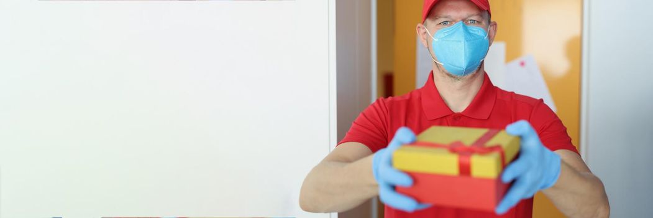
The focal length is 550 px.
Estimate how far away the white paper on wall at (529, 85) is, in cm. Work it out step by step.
Endpoints: (529, 54), (554, 111)
Real size ≈ 24.2 cm
Size in pixels = √((554 - 529)² + (111 - 54)²) = 62 px
Distance = focal length × real size / size in pixels = 550 × 24.2 / 62 = 214.7 cm
